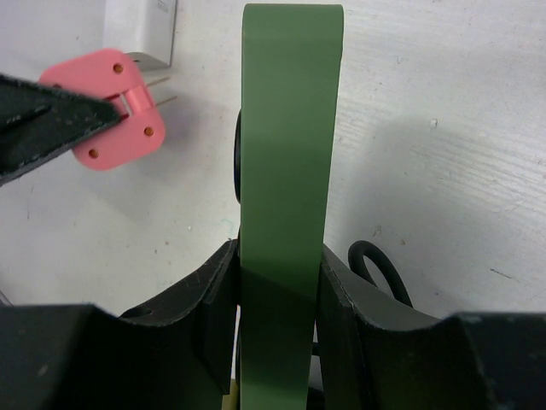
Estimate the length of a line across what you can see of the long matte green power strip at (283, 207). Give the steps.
Real span ~ 2.6 cm
Edge pixels: (242, 206), (325, 208)
Span in the image = sqrt((325 - 242)**2 + (208 - 206)**2) = 83 px
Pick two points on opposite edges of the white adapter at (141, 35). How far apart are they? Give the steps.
Real span ~ 5.5 cm
Edge pixels: (103, 35), (172, 35)
Span in the image = 172 - 103 = 69 px
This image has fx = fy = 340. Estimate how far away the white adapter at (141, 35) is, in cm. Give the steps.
Depth = focal length * real span / span in the image = 340 * 5.5 / 69 = 27.1 cm
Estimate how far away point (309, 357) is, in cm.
12.9
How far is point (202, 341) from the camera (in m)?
0.074
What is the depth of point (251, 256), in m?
0.113
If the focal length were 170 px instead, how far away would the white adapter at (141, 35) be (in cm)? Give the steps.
Depth = focal length * real span / span in the image = 170 * 5.5 / 69 = 13.6 cm
